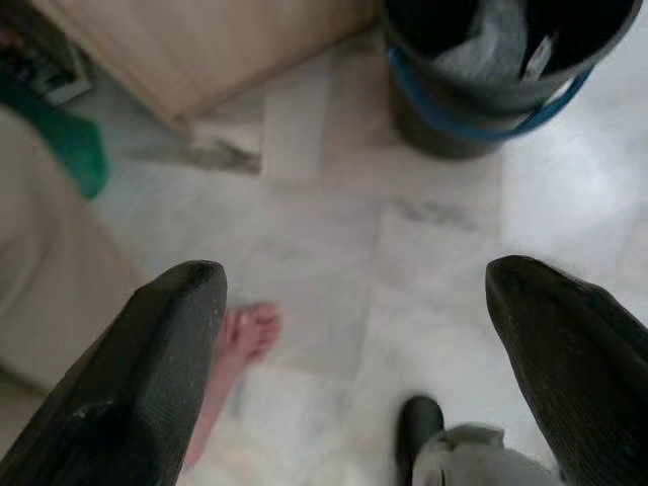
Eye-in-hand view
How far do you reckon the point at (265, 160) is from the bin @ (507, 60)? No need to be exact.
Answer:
About 17 inches
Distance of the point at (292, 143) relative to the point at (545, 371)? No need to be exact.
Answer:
About 28 inches
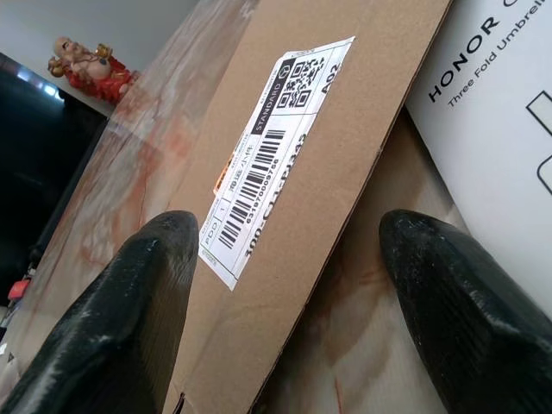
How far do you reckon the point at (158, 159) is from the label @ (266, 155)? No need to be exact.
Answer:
About 9 inches
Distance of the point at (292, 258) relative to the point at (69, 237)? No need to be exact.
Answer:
About 20 inches
